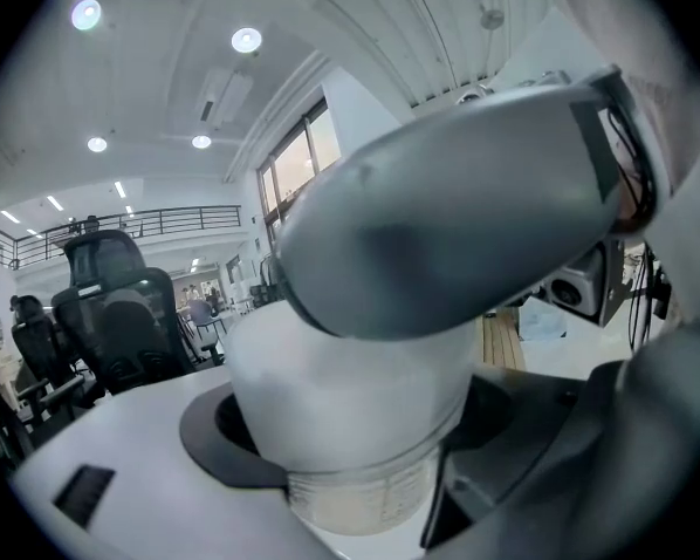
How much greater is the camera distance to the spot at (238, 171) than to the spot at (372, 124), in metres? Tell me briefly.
About 2.48 m further away.
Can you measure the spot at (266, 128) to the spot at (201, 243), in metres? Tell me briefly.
Around 3.53 m, point to point.
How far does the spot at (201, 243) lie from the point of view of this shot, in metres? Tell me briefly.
Roughly 4.13 m from the viewpoint.
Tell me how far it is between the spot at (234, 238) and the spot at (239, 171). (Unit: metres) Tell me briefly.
2.15 m
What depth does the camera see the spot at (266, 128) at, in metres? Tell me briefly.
3.29 m, roughly.
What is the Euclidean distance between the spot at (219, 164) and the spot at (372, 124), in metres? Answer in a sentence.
It comes to 4.99 m.
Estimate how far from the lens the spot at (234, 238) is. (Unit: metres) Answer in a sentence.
Its depth is about 4.88 m.
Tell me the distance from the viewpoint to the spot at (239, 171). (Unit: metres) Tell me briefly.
Approximately 4.53 m.
